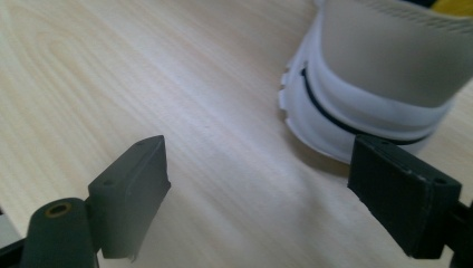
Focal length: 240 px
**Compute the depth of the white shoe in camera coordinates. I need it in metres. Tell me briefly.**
The white shoe sits 0.093 m from the camera.

